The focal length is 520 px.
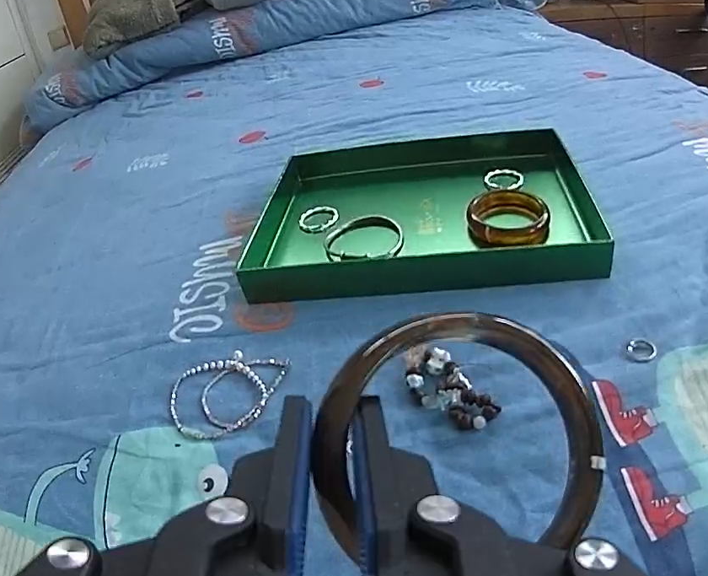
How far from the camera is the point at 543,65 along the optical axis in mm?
805

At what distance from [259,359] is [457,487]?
6.98 inches

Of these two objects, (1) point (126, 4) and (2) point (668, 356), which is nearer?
(2) point (668, 356)

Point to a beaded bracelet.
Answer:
(450, 388)

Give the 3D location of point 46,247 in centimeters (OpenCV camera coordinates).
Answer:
(-42.3, -5.4, 62.4)

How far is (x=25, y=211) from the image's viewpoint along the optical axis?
0.777 meters

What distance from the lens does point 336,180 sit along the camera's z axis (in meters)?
0.575

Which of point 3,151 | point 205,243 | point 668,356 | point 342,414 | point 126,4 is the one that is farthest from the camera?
point 3,151

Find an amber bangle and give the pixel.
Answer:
(509, 219)

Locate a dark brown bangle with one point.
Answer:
[581,422]

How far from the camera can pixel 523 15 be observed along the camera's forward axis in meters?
1.223

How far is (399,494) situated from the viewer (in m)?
0.086

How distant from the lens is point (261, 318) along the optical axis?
1.359 feet

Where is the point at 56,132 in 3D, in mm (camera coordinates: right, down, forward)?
(-803, -416, 1188)

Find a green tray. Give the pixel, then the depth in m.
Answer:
(425, 278), 0.393 m

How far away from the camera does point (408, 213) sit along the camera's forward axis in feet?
1.619

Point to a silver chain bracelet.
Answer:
[227, 396]

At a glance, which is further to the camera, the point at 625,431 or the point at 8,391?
the point at 8,391

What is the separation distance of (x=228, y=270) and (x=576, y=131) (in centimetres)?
44.4

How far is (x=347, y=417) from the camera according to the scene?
0.379 ft

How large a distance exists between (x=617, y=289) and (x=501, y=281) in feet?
0.304

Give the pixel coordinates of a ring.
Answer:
(640, 350)

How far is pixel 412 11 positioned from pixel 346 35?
209 mm
